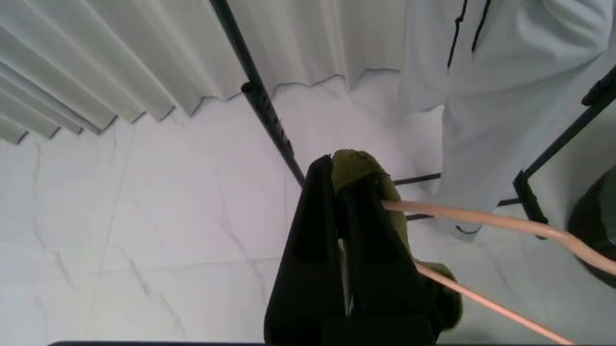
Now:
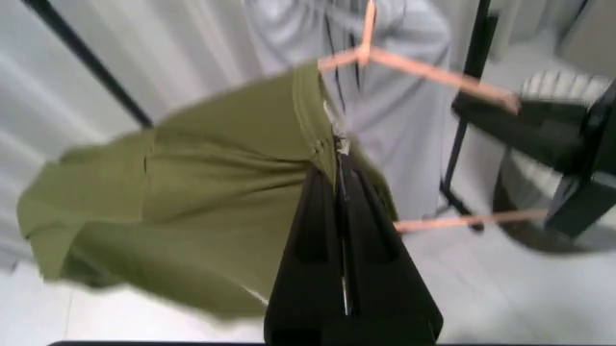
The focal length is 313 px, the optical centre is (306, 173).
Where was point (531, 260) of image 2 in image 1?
[592, 287]
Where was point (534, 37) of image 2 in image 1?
out of view
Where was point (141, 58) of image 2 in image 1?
out of view
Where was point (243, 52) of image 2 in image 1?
out of view
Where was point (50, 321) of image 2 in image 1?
[104, 191]
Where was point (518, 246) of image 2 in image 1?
[582, 268]
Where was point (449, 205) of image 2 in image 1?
[518, 201]
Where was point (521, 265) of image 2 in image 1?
[577, 288]
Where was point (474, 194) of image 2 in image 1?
[553, 197]
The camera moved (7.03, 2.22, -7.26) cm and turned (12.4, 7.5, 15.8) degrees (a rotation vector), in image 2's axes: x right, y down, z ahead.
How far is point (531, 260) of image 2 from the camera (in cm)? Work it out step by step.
In image 1: (592, 287)
Lens distortion: small
Corrected for the turn = (592, 287) rotated by (-12.4, -7.5, -15.8) degrees = (569, 275)
Disparity in x = 569 - 531 = 38 px
Pixels from centre = 569 - 306 = 263 px
Depth = (focal length * move right - pixels from centre * move ahead) / disparity = (313 * 7.03 - 263 * (-7.26)) / 38 = (2200.39 - (-1909.38)) / 38 = 4109.77 / 38 = 108.2 cm
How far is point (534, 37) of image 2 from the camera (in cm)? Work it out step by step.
In image 1: out of view, so can't triangulate
Estimated depth ≈ 167.1 cm
